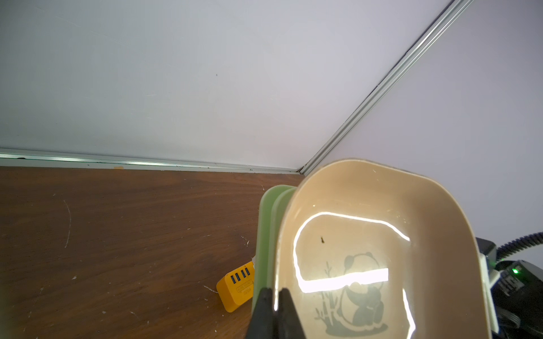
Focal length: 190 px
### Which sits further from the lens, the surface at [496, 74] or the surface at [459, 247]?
surface at [496, 74]

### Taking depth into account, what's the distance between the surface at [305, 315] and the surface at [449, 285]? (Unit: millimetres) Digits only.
104

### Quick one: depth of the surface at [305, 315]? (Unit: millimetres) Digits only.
110

